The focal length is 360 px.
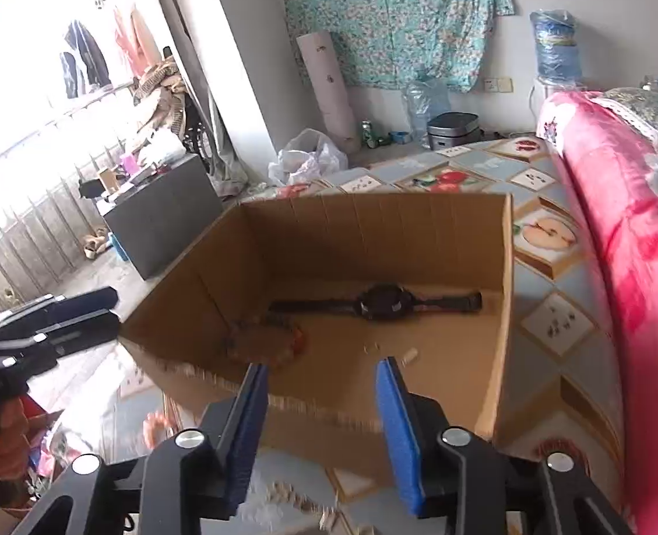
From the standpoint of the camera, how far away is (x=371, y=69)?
1.941 meters

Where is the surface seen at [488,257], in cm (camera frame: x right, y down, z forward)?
(15.1, -1.1, 31.5)

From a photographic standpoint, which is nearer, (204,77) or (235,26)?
(235,26)

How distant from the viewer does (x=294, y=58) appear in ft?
6.485

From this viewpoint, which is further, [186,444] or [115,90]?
[115,90]

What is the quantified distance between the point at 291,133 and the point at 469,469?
2134 mm

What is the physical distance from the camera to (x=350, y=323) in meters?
0.359

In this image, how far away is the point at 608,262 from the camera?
0.337 m

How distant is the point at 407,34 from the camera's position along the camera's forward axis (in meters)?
1.723

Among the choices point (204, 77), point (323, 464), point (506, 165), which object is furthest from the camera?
point (204, 77)

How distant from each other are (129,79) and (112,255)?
1.328 m

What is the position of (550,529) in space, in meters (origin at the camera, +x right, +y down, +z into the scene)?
(0.045, 0.051, 0.047)

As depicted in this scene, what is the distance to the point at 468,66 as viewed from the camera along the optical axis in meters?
1.691

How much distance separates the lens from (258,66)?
1.713 meters

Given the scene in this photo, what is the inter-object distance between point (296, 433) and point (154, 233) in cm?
160.2

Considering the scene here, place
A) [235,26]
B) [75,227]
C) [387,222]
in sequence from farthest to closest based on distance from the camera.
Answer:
1. [75,227]
2. [235,26]
3. [387,222]

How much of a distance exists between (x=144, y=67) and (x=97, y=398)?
2.485 meters

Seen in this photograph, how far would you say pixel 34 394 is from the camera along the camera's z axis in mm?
1138

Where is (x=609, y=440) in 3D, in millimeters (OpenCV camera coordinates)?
(210, 124, 181)

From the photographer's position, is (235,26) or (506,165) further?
(235,26)

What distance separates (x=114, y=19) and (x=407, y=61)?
1.985 metres

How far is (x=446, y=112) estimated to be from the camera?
71.18 inches

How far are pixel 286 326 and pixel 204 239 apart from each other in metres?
0.126
